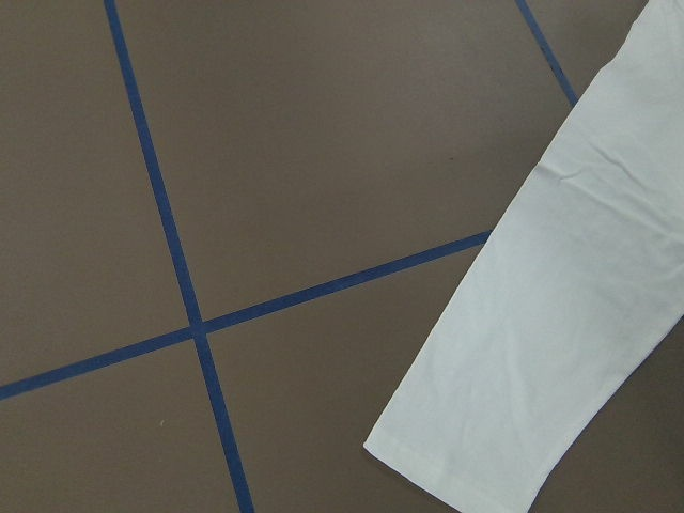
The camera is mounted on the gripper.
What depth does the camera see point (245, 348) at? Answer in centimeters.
Looks like 39.4 cm.
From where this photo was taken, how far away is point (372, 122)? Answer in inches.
Somewhere near 18.2 in.
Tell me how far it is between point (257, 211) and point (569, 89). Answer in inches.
It's about 13.0 in.
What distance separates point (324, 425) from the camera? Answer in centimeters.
Its depth is about 38.3 cm.
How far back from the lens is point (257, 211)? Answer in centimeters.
Somewhere near 42.8 cm.
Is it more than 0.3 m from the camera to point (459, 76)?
yes
